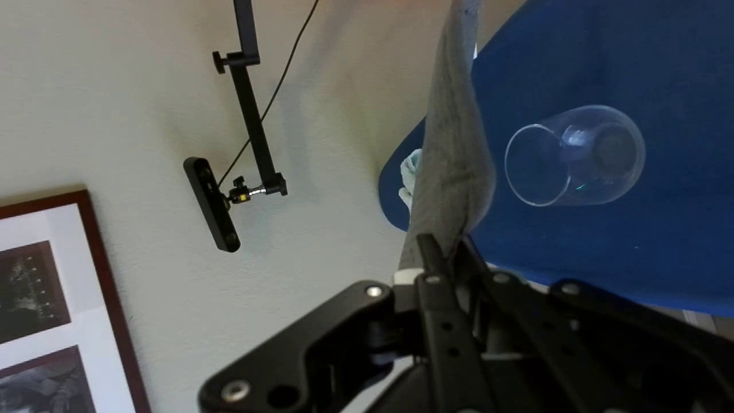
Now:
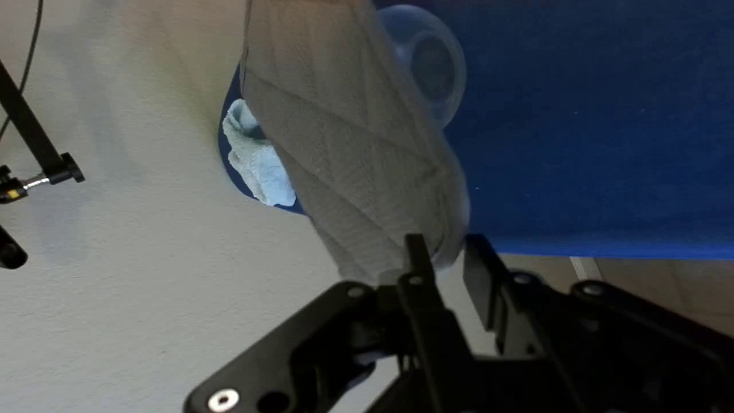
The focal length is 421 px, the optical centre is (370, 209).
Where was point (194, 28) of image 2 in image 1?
[374, 86]
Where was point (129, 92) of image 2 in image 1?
[320, 131]
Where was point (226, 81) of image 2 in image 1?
[391, 130]
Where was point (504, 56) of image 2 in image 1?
[682, 148]
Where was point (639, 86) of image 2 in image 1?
out of view
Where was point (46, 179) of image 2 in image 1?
[264, 190]
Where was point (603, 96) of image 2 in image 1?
out of view
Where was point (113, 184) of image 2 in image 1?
[297, 200]
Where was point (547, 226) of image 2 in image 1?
[703, 286]
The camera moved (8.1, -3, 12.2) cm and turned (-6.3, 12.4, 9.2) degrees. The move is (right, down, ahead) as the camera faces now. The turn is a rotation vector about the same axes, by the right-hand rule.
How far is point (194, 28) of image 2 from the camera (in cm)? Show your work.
In image 1: (374, 86)
Lens distortion: small
Without the rotation = (374, 86) rotated by (6.3, -12.4, -9.2) degrees = (255, 38)
Shift in x = 255 - 194 = 61 px
Pixels from centre = 255 - 370 = -115 px
Depth = (focal length * move right - pixels from centre * move ahead) / shift = (421 * 8.1 - (-115) * 12.2) / 61 = (3410.1 - (-1403)) / 61 = 4813.1 / 61 = 78.9 cm
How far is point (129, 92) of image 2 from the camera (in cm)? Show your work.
In image 1: (320, 131)
Lens distortion: small
Without the rotation = (320, 131) rotated by (6.3, -12.4, -9.2) degrees = (204, 94)
Shift in x = 204 - 129 = 75 px
Pixels from centre = 204 - 370 = -166 px
Depth = (focal length * move right - pixels from centre * move ahead) / shift = (421 * 8.1 - (-166) * 12.2) / 75 = (3410.1 - (-2025.2)) / 75 = 5435.3 / 75 = 72.5 cm
